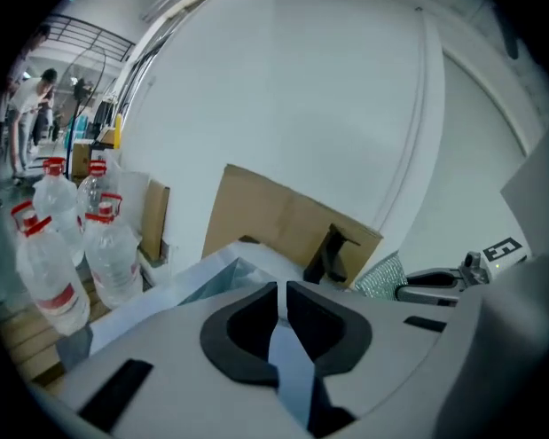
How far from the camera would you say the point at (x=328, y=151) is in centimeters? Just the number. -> 38.5
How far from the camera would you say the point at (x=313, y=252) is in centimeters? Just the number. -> 41.4
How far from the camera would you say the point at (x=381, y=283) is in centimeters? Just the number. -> 13.3
